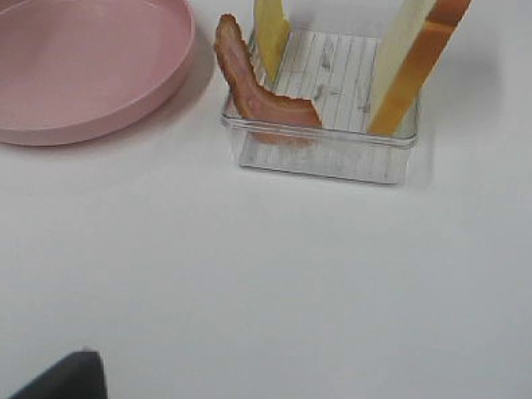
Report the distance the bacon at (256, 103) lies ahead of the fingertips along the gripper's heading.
around 36.2cm
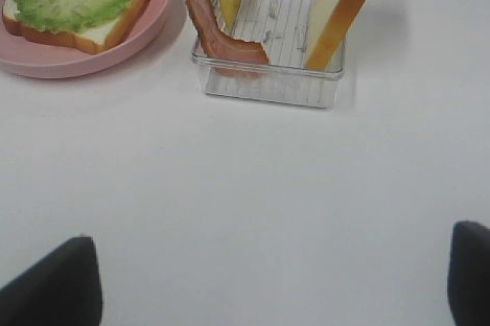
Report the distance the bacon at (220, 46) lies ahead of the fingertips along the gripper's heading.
around 36.2cm
